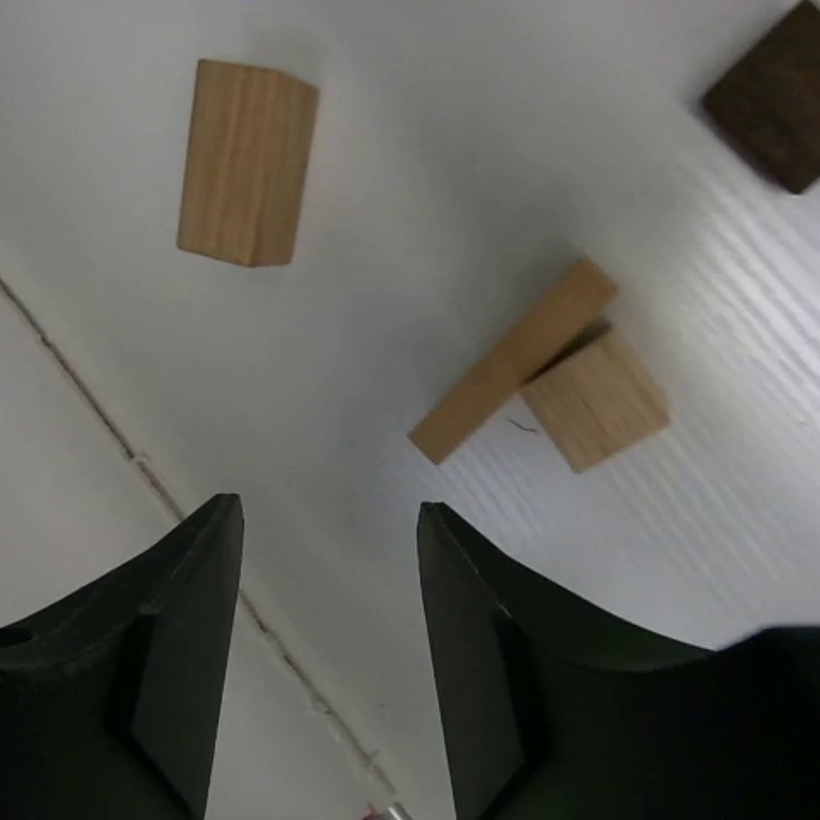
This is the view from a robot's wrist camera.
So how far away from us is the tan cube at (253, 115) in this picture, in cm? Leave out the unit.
20

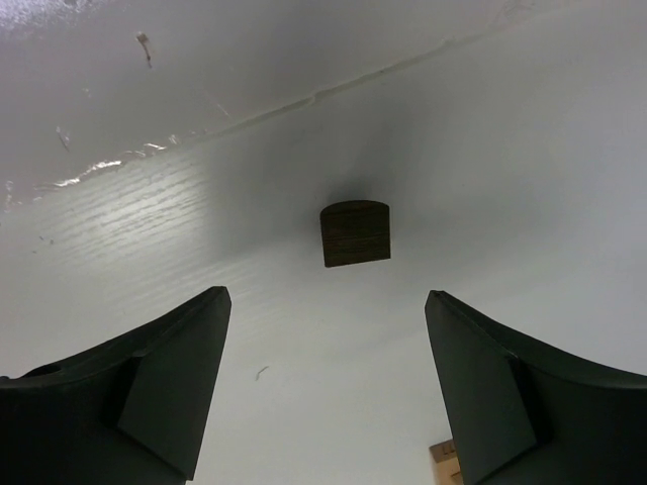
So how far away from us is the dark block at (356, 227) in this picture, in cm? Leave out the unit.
20

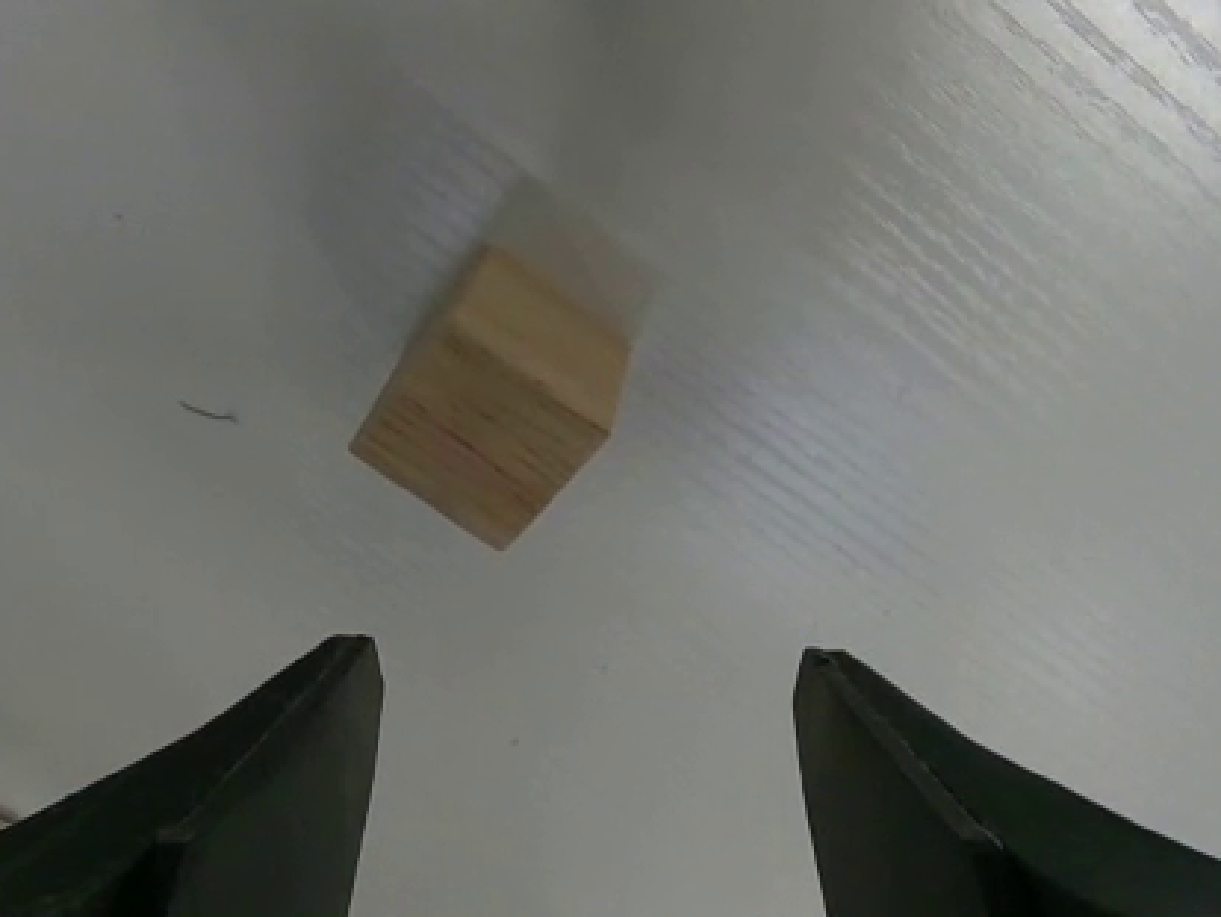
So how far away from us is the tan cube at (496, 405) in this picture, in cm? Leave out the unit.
17

